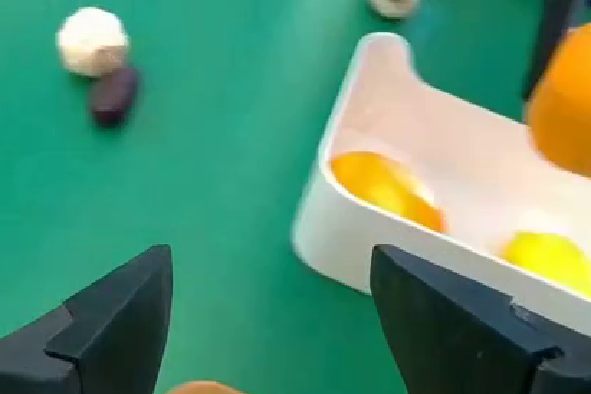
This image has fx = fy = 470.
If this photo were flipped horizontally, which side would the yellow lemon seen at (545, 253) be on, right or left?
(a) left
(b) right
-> a
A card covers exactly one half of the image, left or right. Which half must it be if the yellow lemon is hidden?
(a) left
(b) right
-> b
